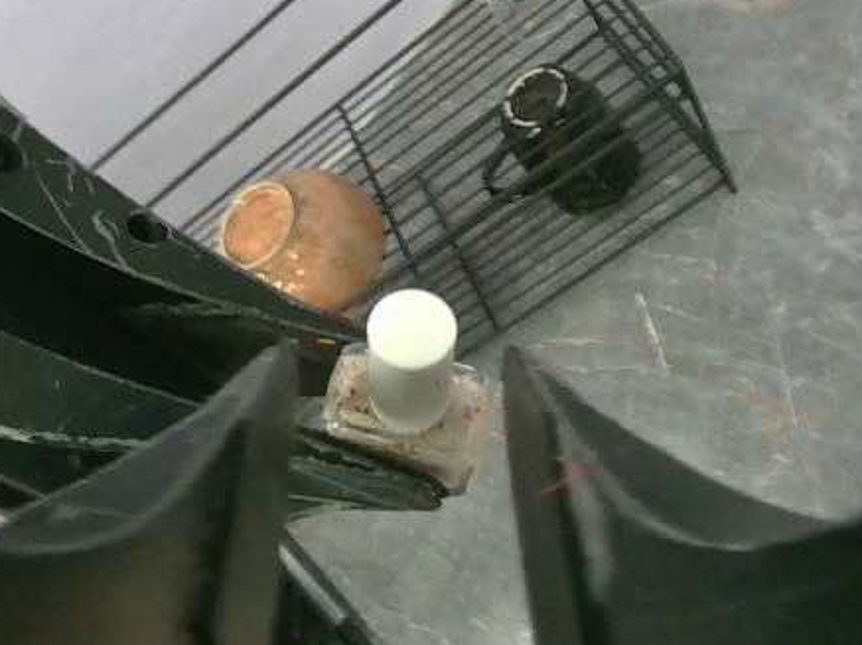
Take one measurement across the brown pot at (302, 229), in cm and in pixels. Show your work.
Actual span ≈ 11.4 cm
Opposite edges: (241, 192), (379, 273)
Span in pixels = √((379 - 241)² + (273 - 192)²) = 160 px
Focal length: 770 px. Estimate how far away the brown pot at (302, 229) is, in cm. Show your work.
Distance from the camera = focal length × actual span / span in pixels = 770 × 11.4 / 160 = 54.9 cm
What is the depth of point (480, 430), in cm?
16.8
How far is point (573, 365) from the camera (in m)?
0.598
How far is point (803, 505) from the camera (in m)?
0.485
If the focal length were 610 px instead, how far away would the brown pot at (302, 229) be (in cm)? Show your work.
Distance from the camera = focal length × actual span / span in pixels = 610 × 11.4 / 160 = 43.5 cm
